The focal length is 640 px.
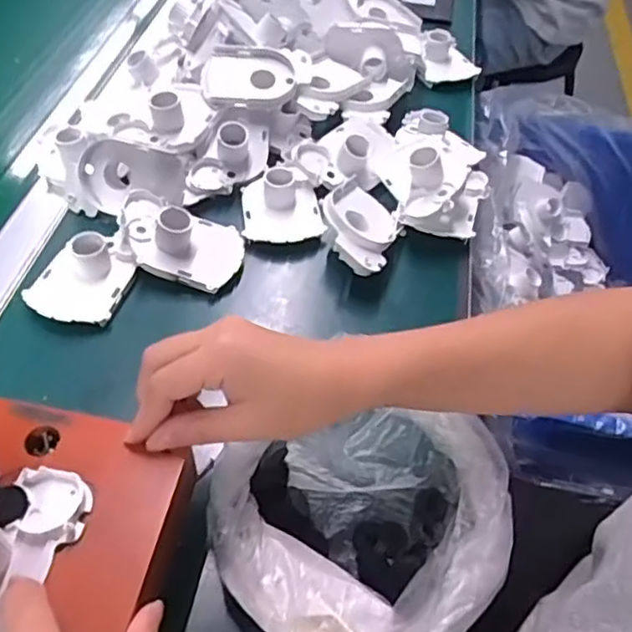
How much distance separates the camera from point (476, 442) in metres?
0.408

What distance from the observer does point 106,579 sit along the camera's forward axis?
0.986 ft

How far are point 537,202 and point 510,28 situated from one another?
44.9 centimetres

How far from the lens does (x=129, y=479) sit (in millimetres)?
325

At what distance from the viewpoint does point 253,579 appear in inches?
13.15

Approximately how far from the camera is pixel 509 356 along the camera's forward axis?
0.366 metres

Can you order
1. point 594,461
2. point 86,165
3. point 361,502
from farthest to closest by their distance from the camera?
point 594,461 > point 86,165 > point 361,502

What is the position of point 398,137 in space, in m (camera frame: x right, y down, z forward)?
(0.079, -0.171, 0.608)

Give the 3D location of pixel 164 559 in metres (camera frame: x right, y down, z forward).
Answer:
(-0.085, 0.136, 0.355)

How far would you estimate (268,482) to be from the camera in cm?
38.7

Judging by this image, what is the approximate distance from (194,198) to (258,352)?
0.902ft

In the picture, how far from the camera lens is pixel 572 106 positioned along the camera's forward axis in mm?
894

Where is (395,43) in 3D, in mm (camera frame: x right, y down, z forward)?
(80, -278, 647)

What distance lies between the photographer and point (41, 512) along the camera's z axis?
12.12 inches

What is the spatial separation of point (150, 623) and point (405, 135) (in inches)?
18.52

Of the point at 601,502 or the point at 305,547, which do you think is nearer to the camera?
the point at 305,547

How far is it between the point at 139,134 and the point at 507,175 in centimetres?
53.8

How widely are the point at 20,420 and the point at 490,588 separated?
273 millimetres

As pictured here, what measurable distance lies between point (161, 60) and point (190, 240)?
0.757 ft

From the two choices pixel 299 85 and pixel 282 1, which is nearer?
pixel 299 85

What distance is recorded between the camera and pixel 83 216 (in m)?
0.539

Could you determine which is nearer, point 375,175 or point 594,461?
point 375,175

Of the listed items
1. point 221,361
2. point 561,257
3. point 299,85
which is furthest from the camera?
point 561,257
